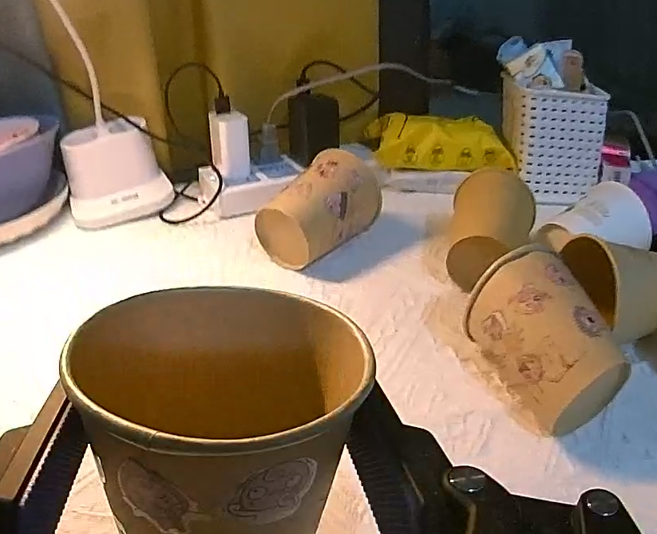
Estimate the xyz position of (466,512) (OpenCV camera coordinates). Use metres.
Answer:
(0.025, 0.040, 0.073)

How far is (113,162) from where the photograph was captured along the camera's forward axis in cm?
43.5

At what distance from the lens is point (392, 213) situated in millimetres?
449

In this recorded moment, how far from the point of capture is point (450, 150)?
462 mm

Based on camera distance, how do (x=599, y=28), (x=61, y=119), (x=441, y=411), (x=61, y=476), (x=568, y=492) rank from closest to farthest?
(x=61, y=476), (x=568, y=492), (x=441, y=411), (x=61, y=119), (x=599, y=28)

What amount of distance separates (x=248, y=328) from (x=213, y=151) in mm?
357

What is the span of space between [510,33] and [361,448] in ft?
1.95

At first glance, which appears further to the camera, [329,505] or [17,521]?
[329,505]

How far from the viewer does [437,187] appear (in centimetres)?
48.1

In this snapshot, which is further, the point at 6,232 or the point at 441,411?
the point at 6,232

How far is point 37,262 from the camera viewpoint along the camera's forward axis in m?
0.36

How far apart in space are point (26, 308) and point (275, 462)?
30.3 cm

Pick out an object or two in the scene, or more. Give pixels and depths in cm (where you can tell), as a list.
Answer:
- white tablecloth [649, 468]
- brown paper cup [215, 448]: 7.8 cm

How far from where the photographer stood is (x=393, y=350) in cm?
29.3

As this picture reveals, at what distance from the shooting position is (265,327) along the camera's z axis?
134 millimetres

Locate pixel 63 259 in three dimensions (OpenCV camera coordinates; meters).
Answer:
(-0.218, -0.005, 0.365)

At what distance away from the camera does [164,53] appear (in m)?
0.43

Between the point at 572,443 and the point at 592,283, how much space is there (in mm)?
96
